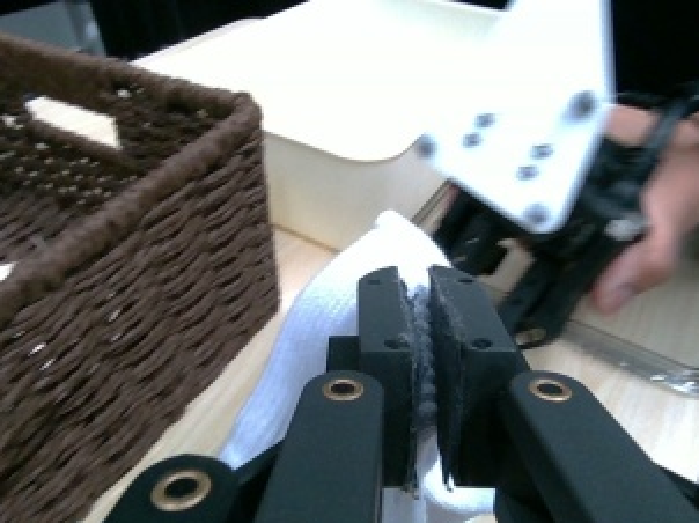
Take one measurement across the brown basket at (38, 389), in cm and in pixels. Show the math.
Physical size ≈ 20.2 cm
Opposite edges: (78, 56), (78, 517)
Size in pixels = 517 - 56 = 461 px
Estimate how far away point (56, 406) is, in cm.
17.4
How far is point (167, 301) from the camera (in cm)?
20.1
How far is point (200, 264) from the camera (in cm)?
20.9
